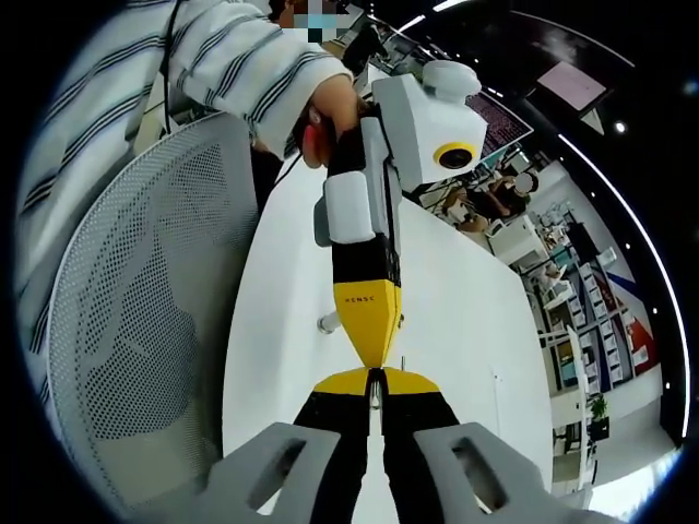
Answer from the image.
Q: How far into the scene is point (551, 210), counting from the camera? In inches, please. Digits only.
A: 162.5
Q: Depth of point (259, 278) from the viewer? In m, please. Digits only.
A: 0.277
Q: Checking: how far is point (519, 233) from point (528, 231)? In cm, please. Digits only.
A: 15.0
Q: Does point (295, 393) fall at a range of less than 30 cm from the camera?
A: yep
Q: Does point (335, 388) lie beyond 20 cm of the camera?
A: nope
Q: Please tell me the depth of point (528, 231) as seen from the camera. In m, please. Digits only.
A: 2.742
